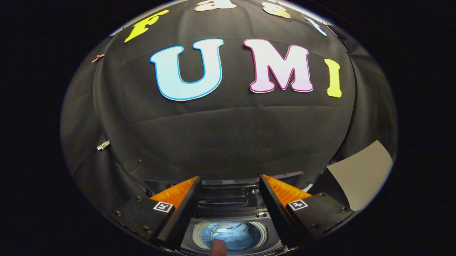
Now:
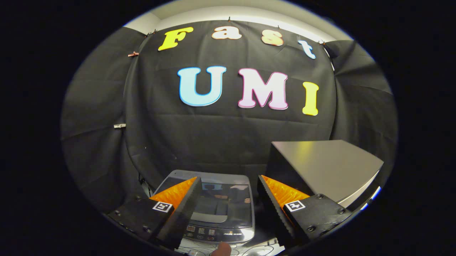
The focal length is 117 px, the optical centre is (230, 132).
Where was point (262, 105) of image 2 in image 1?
[283, 87]
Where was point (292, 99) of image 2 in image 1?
[316, 78]
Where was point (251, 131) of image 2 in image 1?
[271, 125]
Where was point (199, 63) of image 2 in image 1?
[180, 41]
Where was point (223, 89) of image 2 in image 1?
[224, 69]
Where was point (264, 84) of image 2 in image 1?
[283, 59]
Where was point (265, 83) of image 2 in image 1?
[283, 58]
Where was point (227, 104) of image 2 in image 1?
[233, 90]
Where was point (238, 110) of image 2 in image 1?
[250, 97]
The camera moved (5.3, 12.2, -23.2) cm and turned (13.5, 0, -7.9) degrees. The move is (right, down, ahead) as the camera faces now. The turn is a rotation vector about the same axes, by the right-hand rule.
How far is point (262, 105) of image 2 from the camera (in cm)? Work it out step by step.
Same point in image 1: (283, 87)
Lens distortion: too large to triangulate
Depth ~ 73.7 cm
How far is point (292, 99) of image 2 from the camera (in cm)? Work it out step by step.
Same point in image 1: (316, 78)
Lens distortion: too large to triangulate
Depth ~ 72.9 cm
